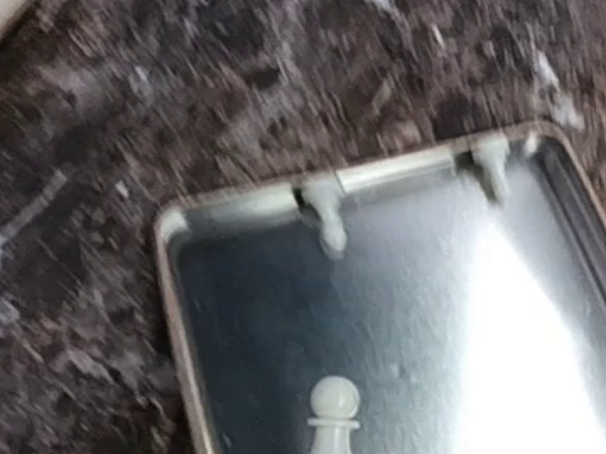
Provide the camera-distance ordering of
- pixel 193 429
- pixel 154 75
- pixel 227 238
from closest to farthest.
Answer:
pixel 193 429 → pixel 227 238 → pixel 154 75

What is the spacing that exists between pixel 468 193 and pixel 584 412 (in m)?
0.097

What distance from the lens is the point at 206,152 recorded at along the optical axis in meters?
0.232

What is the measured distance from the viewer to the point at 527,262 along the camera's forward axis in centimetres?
21.2

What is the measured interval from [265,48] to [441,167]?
0.320ft

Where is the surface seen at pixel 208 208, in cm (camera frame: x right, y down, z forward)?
(-3.5, -0.7, 21.2)

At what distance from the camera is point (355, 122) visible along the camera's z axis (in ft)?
0.787

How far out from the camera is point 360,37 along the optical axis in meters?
0.260

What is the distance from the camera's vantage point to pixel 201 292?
0.205 meters

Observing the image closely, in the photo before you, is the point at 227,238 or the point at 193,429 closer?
the point at 193,429

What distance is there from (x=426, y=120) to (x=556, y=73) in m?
0.077

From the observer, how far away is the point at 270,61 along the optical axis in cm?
25.3

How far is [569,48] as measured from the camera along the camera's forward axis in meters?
0.264

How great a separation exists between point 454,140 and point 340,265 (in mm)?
76

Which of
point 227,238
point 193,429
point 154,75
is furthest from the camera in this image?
point 154,75

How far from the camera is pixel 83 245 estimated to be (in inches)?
8.37

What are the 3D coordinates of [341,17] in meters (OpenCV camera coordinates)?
(0.019, -0.100, 0.266)

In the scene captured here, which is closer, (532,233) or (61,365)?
(61,365)

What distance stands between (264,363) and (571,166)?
0.145 meters

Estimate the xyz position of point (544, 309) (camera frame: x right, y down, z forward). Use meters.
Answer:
(0.090, 0.032, 0.204)

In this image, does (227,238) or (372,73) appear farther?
(372,73)

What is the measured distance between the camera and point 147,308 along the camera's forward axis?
0.203 meters

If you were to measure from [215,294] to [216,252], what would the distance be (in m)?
0.016
